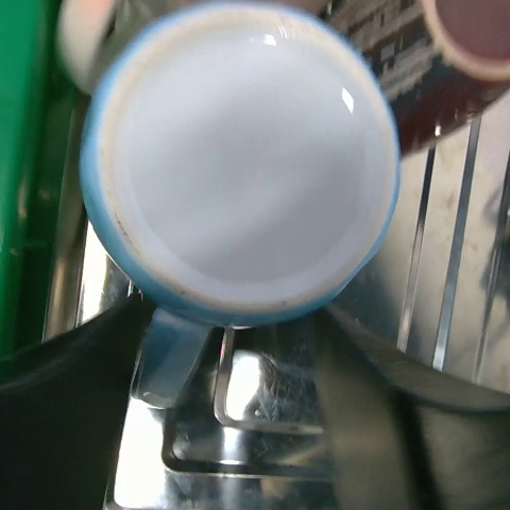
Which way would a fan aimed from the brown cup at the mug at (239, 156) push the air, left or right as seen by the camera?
left

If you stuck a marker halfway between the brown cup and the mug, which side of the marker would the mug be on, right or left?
left

